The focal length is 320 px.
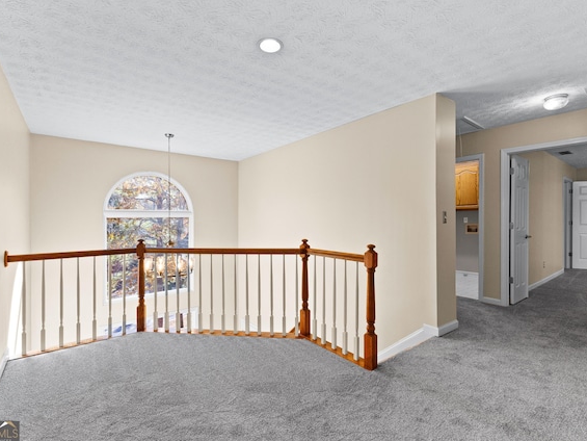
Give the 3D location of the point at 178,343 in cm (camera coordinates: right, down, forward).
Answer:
(-105, 112, 287)

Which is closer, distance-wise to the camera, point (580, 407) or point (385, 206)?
point (580, 407)

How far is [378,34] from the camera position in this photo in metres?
2.08

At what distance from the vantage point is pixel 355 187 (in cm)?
397

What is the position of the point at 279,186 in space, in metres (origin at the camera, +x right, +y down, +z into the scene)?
(-0.23, -0.56, 5.29)

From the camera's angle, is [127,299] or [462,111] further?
[127,299]

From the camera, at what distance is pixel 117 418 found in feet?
5.89

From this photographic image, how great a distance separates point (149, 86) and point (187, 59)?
67cm

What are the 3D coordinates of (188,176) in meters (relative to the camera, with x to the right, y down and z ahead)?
(-1.90, -0.80, 5.71)

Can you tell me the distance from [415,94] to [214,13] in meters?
2.03

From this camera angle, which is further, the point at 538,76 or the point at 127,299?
the point at 127,299

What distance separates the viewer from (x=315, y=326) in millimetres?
3032

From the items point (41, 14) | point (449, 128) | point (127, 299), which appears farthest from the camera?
point (127, 299)

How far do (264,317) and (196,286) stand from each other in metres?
1.43

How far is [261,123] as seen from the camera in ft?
12.9

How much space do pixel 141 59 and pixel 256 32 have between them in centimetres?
93

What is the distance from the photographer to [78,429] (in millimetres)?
1705

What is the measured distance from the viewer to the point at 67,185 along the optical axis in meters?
4.56

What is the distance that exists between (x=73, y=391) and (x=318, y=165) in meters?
3.60

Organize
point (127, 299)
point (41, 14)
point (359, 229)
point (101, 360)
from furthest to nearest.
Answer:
point (127, 299), point (359, 229), point (101, 360), point (41, 14)

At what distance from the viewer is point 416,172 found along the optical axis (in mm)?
3252

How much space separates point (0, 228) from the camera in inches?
94.3

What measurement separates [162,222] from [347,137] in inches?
137
